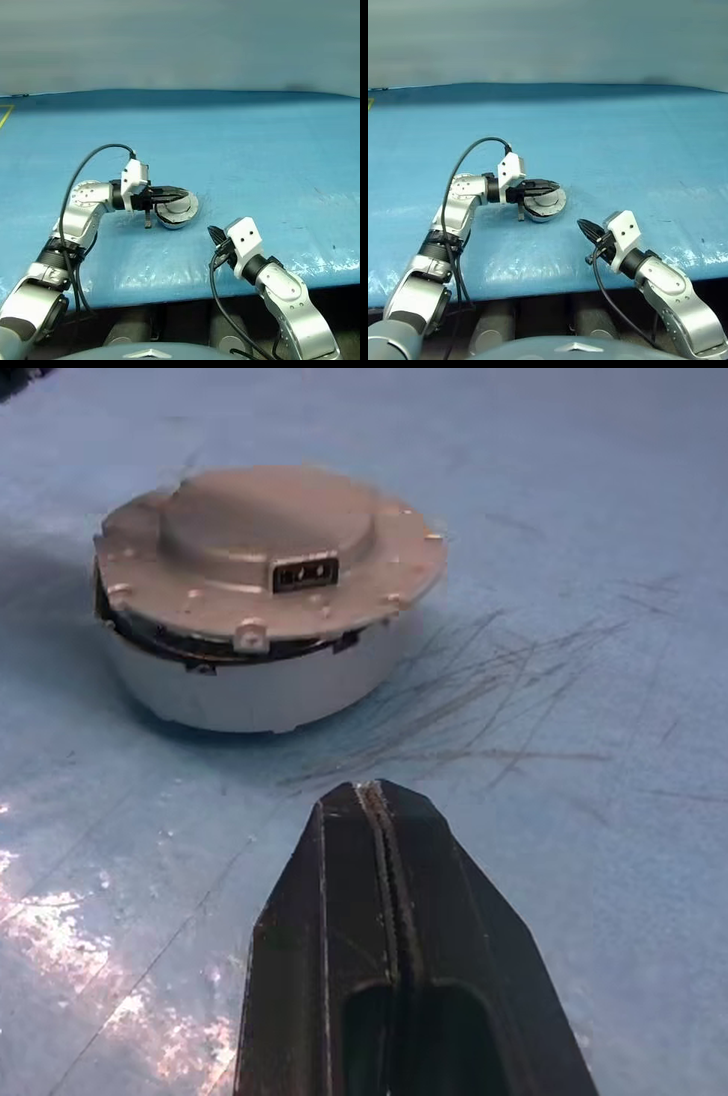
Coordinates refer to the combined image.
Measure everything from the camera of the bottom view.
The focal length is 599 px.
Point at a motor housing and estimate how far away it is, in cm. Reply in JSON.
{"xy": [258, 677], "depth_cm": 14.7}
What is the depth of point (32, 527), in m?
0.26
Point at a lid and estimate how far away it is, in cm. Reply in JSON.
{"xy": [273, 544], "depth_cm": 15.1}
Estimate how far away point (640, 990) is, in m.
0.13
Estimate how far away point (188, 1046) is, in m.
0.12
